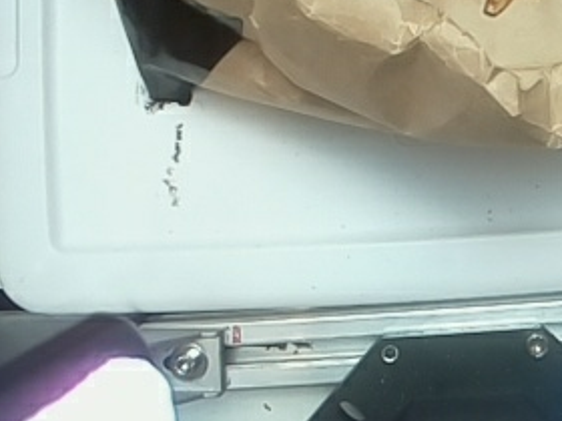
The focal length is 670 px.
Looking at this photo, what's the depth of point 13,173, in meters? 0.299
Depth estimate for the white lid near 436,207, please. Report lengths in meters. 0.270
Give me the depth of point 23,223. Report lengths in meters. 0.299
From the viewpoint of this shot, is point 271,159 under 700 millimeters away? yep
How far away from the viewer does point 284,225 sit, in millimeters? 281
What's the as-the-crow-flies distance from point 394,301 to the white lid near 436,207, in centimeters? 4.3
